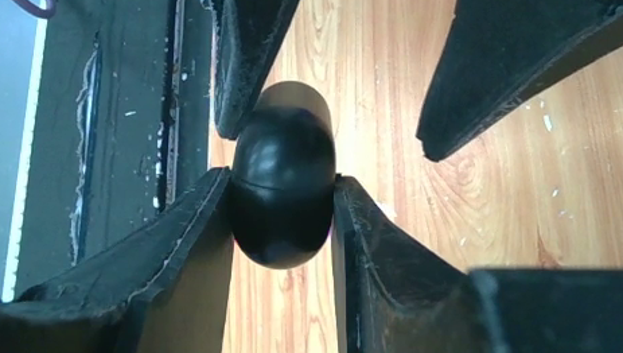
Which is further into the scene, the point at <320, 27> or the point at <450, 247>?
The point at <320, 27>
Does the point at <12, 201> appear closer to the camera than the point at <524, 259> in this picture?
Nope
Find the difference in distance from the camera, the point at <388, 38> versus the point at <159, 330>. [inches]
Approximately 11.0 inches
